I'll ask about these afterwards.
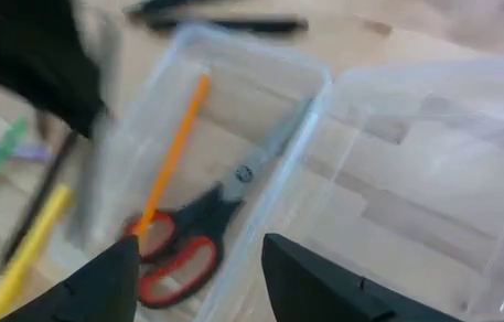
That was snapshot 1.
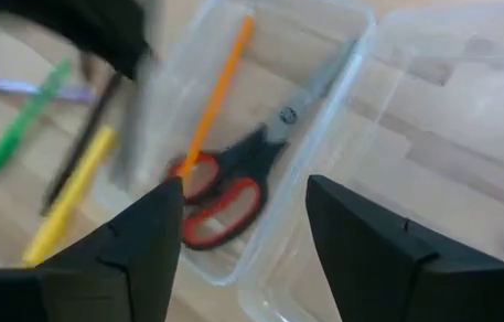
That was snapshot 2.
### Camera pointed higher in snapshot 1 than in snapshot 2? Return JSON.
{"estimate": "yes"}

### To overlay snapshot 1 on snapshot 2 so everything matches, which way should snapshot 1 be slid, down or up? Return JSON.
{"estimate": "up"}

